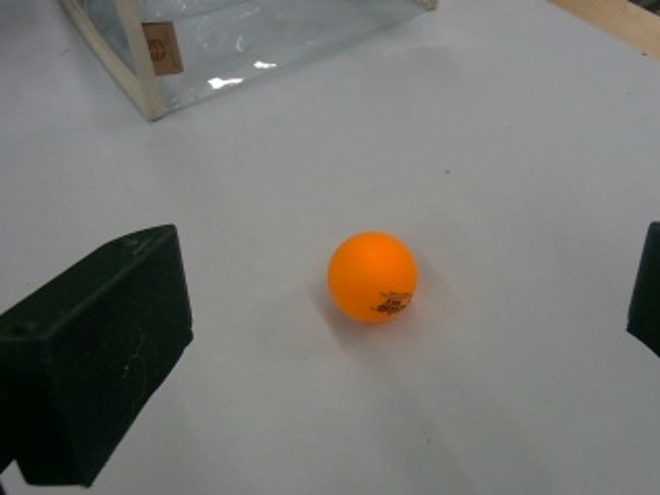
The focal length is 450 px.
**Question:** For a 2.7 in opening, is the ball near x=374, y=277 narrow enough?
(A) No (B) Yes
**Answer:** B

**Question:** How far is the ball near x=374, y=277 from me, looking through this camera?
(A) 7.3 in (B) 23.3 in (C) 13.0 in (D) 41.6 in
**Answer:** A

